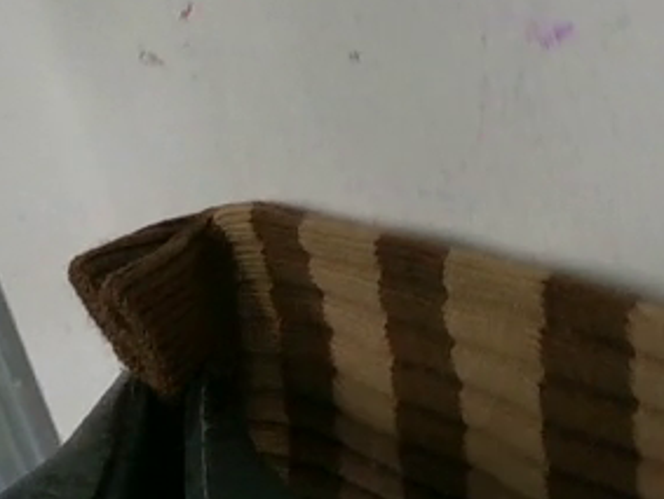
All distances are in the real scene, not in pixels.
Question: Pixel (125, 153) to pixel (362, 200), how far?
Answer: The estimated distance from pixel (362, 200) to pixel (125, 153) is 6.2 centimeters.

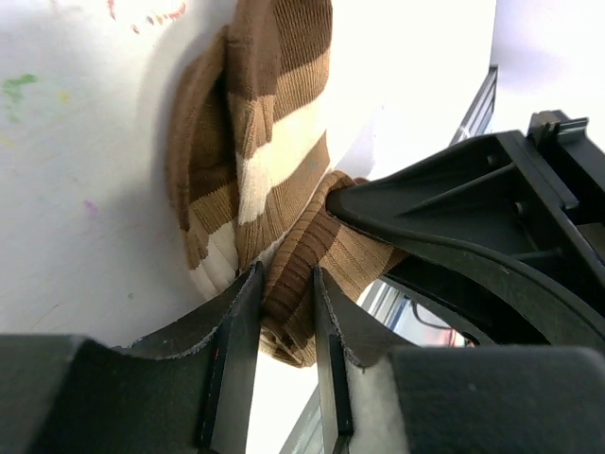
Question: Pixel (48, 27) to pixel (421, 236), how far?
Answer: The estimated distance from pixel (421, 236) to pixel (48, 27) is 12.6 centimeters.

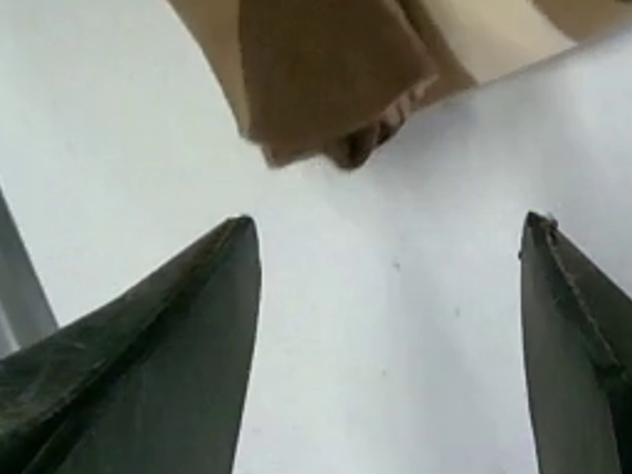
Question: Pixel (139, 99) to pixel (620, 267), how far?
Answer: The estimated distance from pixel (620, 267) to pixel (139, 99) is 13.0 centimeters.

